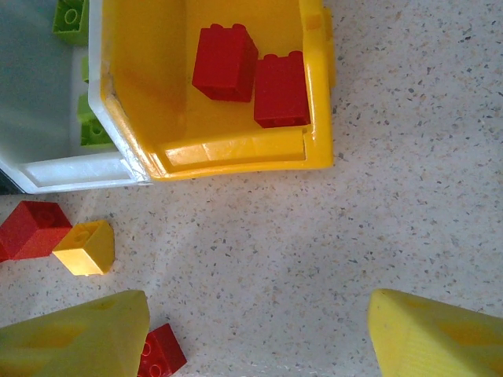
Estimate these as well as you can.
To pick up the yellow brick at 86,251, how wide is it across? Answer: approximately 0.044 metres
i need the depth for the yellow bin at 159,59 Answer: approximately 0.208 metres
